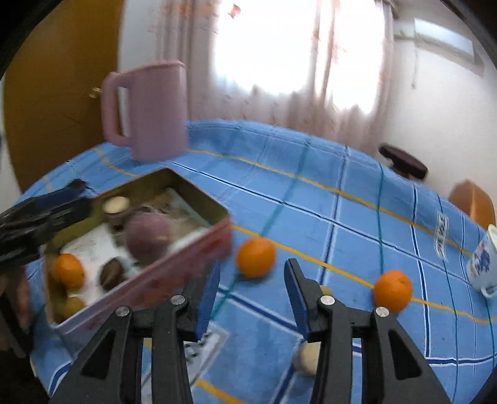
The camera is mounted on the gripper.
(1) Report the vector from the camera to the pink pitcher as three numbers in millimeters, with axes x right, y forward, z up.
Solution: (-182, 275, 243)
